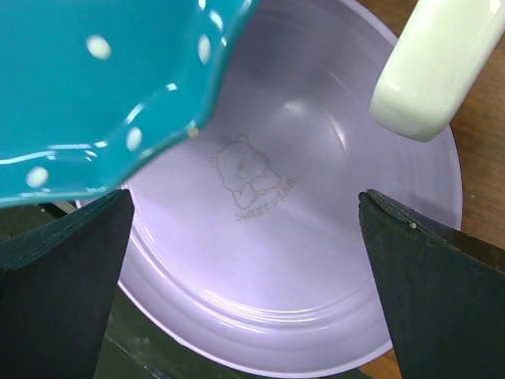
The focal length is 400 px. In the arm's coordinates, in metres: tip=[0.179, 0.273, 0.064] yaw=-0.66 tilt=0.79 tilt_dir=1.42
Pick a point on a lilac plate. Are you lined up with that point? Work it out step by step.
Lilac plate: at (299, 305)
Going straight down, the gripper lands at: (288, 168)
Gap right in the picture ≈ 0.008 m
Gap up in the picture ≈ -0.072 m
Picture right, in the arm's axes = (cos(yaw), sin(yaw)) = (cos(-0.66), sin(-0.66)) = (0.790, -0.613)
Picture up, in the arm's axes = (-sin(yaw), cos(yaw)) = (0.613, 0.790)
Move = gap right × picture right + gap up × picture up = 0.008 × (0.790, -0.613) + (-0.072) × (0.613, 0.790) = (-0.038, -0.062) m
New position = tip + move = (0.179, 0.273) + (-0.038, -0.062) = (0.141, 0.211) m
Distance to move = √((-0.038)² + (-0.062)²) = 0.073 m
Lined up (within 0.02 m)? 0.073 ≥ 0.02, so no
